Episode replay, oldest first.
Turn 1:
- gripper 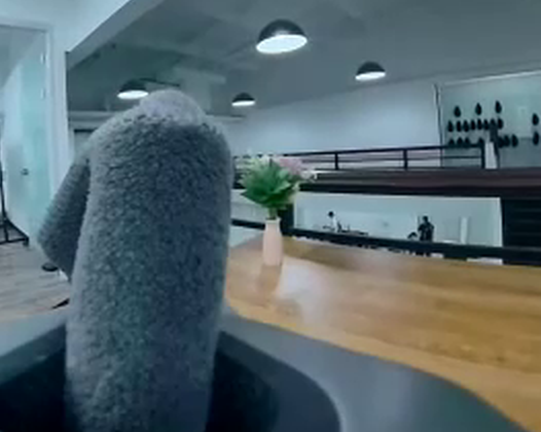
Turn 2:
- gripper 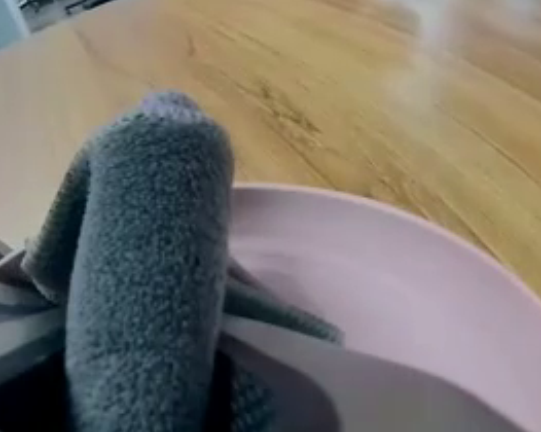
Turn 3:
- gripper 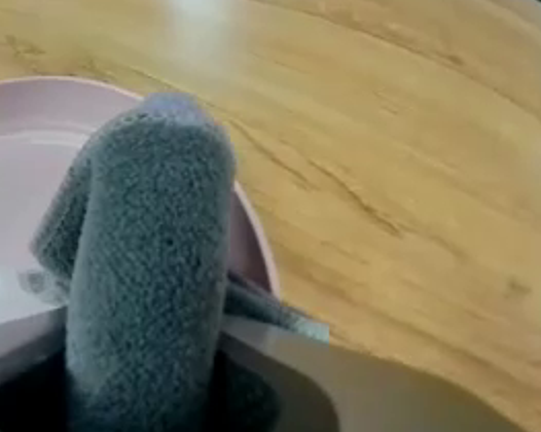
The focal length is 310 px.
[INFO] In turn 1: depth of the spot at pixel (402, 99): 17 ft
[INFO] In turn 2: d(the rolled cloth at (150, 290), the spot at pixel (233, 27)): 1 ft
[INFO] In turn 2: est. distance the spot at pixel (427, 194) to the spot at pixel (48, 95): 1 ft
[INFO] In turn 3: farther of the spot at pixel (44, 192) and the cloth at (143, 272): the spot at pixel (44, 192)
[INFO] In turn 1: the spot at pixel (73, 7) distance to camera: 7 ft
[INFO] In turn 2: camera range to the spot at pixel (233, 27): 1 ft
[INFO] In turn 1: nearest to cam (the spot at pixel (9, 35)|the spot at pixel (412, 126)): the spot at pixel (9, 35)
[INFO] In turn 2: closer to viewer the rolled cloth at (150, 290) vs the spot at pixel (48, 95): the rolled cloth at (150, 290)
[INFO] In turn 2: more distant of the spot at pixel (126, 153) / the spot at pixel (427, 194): the spot at pixel (427, 194)
